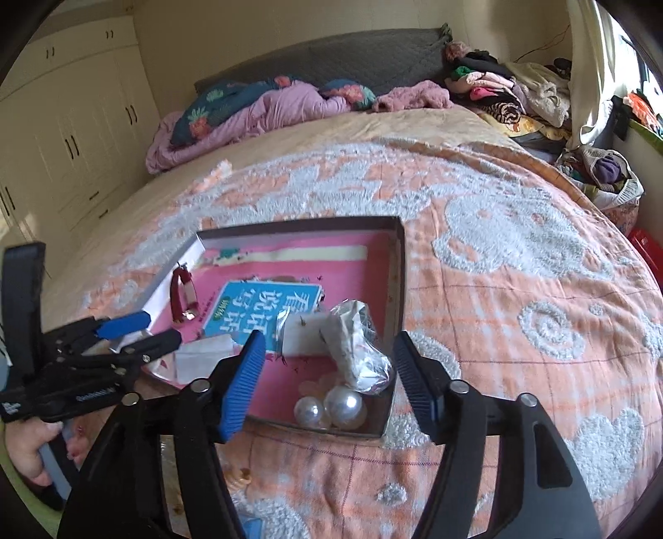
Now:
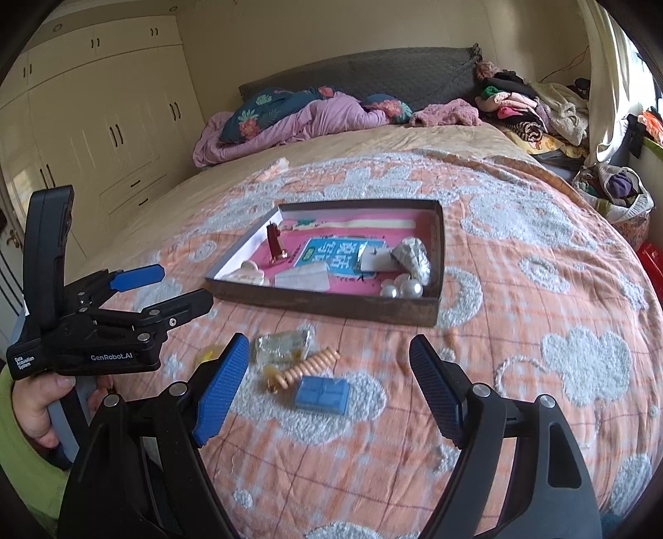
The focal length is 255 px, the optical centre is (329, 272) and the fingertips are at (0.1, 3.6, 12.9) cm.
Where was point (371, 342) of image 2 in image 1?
[288, 465]
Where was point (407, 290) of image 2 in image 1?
[335, 408]
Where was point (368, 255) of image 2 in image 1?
[292, 326]
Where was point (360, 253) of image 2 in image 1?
[281, 322]
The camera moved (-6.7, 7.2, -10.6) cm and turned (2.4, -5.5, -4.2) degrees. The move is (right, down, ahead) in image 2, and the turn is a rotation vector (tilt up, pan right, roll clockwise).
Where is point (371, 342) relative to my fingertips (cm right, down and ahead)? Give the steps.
Same point in image 1: (288, 465)
Lens distortion: too large to triangulate
Estimated depth ≈ 24.5 cm
Right of the camera ≈ 4.2 cm
Down from the camera ≈ 7.0 cm
Offset = (right, down, depth) - fingertips = (4.2, 7.0, 24.5) - (0.1, 3.6, 12.9) = (4.1, 3.4, 11.6) cm
Between the fingers? no
